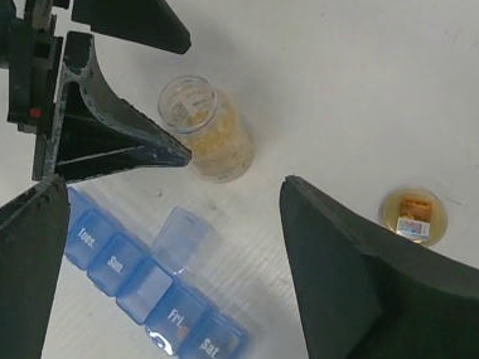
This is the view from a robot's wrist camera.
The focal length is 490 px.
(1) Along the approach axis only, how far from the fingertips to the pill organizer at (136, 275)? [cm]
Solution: The pill organizer at (136, 275): 5.3 cm.
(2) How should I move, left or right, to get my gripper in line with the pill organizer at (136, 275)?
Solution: left
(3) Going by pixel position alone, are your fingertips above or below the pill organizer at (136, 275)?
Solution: The fingertips appear above the pill organizer at (136, 275) in the photo.
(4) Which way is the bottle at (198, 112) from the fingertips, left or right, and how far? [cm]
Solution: 1.2 cm to the right, approximately.
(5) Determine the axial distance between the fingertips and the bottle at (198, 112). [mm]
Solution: Still 106 mm.
